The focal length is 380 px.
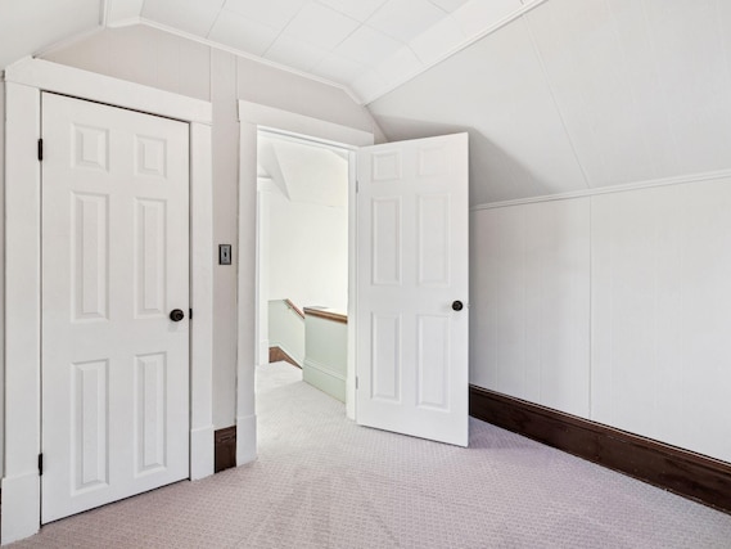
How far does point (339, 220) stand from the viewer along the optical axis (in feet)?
18.1

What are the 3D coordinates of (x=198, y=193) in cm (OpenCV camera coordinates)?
(-90, -44, 205)

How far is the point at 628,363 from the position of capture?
2169 millimetres

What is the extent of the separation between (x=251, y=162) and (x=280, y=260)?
2783 mm

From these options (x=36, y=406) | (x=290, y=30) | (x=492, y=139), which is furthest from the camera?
(x=492, y=139)

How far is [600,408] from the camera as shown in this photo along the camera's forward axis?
2.28 meters

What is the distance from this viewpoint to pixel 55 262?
1705 mm

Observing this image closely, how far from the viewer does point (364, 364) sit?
2760 mm

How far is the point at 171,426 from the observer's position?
199cm

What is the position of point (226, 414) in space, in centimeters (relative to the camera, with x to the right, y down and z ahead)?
(-80, 80, 218)

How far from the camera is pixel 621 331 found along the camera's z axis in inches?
86.6

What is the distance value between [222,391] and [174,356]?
0.35 meters

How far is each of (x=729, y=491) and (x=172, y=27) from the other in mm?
3541

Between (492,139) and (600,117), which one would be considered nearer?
(600,117)

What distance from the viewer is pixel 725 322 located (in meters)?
1.83

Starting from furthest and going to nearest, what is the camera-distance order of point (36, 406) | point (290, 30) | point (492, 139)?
1. point (492, 139)
2. point (290, 30)
3. point (36, 406)

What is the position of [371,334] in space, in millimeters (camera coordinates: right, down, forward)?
(44, 432, 2729)

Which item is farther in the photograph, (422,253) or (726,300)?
(422,253)

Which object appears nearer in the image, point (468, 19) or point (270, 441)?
point (468, 19)

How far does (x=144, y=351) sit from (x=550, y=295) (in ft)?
7.97

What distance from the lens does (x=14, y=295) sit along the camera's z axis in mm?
1608

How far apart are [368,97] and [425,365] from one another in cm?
189

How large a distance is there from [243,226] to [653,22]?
211 centimetres
